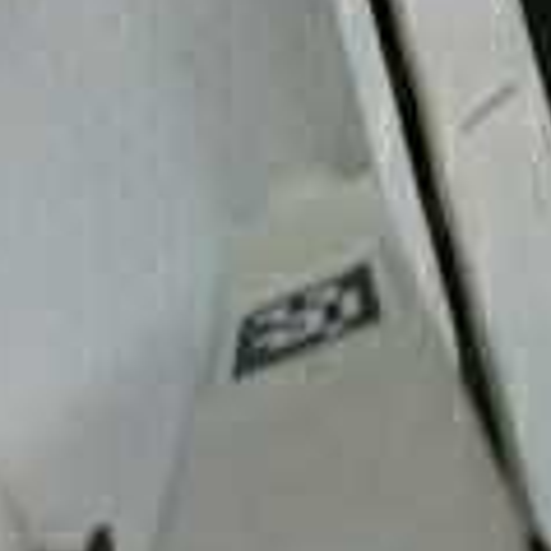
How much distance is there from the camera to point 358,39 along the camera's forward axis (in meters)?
0.15

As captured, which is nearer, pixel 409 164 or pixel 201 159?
pixel 409 164

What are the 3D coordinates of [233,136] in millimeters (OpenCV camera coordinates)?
(-10, -19, 177)

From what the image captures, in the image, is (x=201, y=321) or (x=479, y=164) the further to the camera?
(x=201, y=321)

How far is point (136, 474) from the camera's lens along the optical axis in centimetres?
18.9

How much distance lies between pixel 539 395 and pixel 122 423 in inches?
3.94

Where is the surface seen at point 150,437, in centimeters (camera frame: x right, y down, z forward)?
(-3.2, 2.3, 18.8)

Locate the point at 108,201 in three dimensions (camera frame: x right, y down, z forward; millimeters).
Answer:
(-41, -10, 180)

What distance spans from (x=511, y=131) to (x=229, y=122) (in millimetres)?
66

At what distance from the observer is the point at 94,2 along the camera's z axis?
174 mm

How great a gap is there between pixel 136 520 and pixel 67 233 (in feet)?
0.15

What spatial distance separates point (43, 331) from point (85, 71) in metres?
0.04

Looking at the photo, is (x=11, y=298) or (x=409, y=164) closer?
(x=409, y=164)

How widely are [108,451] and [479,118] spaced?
103 mm

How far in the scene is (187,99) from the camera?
0.18m

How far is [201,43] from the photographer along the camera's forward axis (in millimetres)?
174

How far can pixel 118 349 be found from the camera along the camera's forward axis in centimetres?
18.5

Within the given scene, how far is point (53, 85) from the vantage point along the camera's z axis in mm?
177

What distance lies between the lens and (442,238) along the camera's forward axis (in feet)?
0.53

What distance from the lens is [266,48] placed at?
0.17 m

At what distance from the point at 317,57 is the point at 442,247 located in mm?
39
